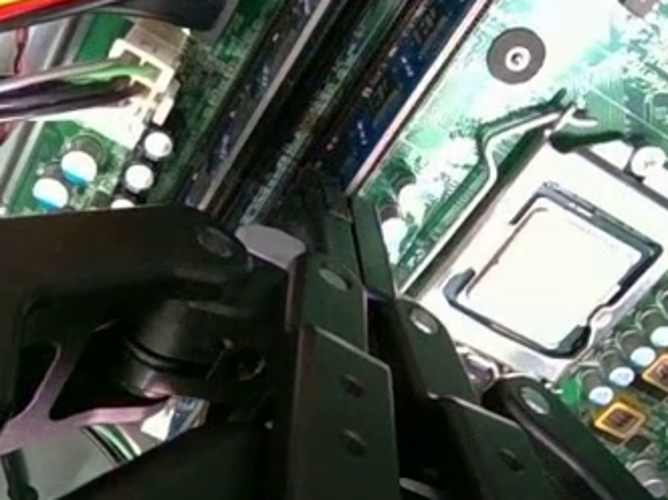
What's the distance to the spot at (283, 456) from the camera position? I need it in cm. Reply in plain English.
The camera is separated from the spot at (283, 456) by 7.9 centimeters.
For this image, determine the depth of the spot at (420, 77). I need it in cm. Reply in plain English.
The depth at the spot at (420, 77) is 15.8 centimeters.
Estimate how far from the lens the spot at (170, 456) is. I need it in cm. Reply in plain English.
The depth at the spot at (170, 456) is 8.1 centimeters.
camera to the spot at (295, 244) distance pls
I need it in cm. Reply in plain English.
Along the camera's viewing axis, the spot at (295, 244) is 14.3 centimeters out.
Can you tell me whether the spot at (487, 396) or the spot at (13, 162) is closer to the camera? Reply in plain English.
In the comparison between the spot at (487, 396) and the spot at (13, 162), the closer to the camera is the spot at (487, 396).
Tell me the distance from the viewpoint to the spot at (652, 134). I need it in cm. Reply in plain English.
The depth at the spot at (652, 134) is 18.1 centimeters.
